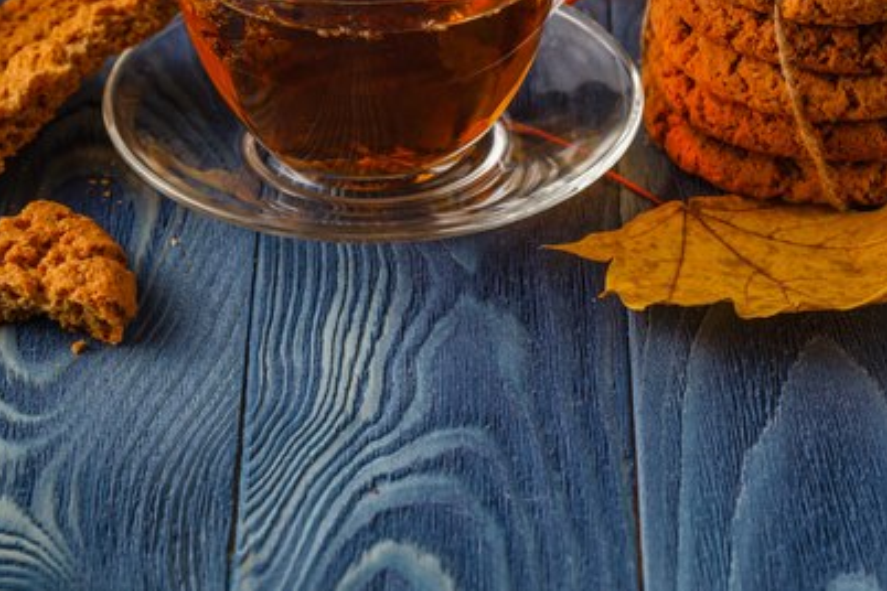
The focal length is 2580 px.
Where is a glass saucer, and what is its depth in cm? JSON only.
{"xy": [457, 203], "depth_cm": 65.5}
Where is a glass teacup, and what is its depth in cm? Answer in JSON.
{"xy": [371, 1], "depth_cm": 63.4}
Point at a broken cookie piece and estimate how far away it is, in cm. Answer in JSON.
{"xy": [40, 274], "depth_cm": 63.1}
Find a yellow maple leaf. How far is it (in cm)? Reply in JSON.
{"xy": [791, 256], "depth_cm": 64.0}
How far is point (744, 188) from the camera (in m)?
0.67
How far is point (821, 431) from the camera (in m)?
0.61
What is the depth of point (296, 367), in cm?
62.2
